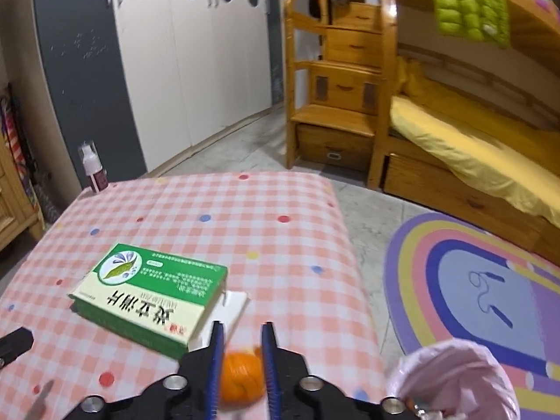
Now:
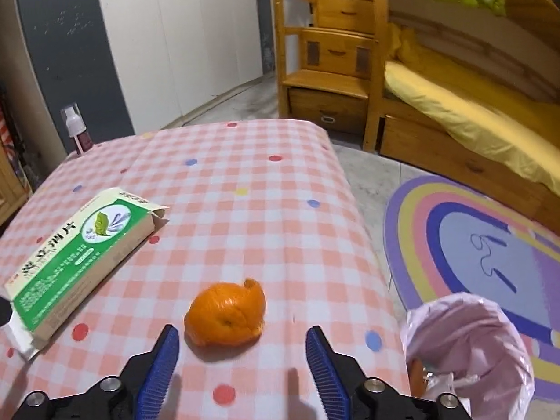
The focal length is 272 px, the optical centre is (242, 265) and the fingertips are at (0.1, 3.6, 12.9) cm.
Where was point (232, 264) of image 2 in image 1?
[243, 329]
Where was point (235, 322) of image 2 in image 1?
[247, 385]
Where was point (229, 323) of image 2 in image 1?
[241, 385]
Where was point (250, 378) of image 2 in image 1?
out of view
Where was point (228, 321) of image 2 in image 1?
[241, 384]
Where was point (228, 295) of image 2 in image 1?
[242, 362]
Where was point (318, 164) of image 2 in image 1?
[324, 226]
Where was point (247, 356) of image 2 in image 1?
[255, 411]
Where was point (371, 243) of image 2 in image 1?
[367, 302]
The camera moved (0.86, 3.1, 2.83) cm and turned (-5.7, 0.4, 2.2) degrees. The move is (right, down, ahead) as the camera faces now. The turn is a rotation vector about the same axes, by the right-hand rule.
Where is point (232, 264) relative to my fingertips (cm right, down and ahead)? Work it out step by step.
Same point in image 1: (243, 329)
Lens distortion: small
Without the rotation = (243, 329) rotated by (5.7, -0.4, -2.2) degrees = (243, 301)
Shift in y = 301 - 264 = 37 px
Pixels from centre = 301 - 265 = 36 px
Depth = (focal length * move down - pixels from centre * move ahead) / shift = (272 * 3.1 - 36 * 2.83) / 37 = (843.2 - 101.88) / 37 = 741.32 / 37 = 20.0 cm
Right of the camera = (x - centre x) * depth / focal length = (232 - 242) * 20.0 / 272 = -0.7 cm
Down from the camera = (y - centre y) * depth / focal length = (264 - 265) * 20.0 / 272 = -0.1 cm
Offset = (right, down, depth) - fingertips = (-0.7, -0.1, 20.0) - (0.1, 3.6, 12.9) = (-0.8, -3.7, 7.1) cm
Is that point where the fingertips would close? no
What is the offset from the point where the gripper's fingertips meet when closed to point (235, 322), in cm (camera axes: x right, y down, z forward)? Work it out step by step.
Same point in image 1: (247, 385)
Lens distortion: too large to triangulate
Depth ≈ 13.8 cm
Right of the camera = (x - centre x) * depth / focal length = (235 - 242) * 13.8 / 272 = -0.4 cm
Down from the camera = (y - centre y) * depth / focal length = (322 - 265) * 13.8 / 272 = 2.9 cm
Offset = (right, down, depth) - fingertips = (-0.4, 2.9, 13.8) - (0.1, 3.6, 12.9) = (-0.5, -0.7, 0.9) cm
Is that point where the fingertips would close? maybe
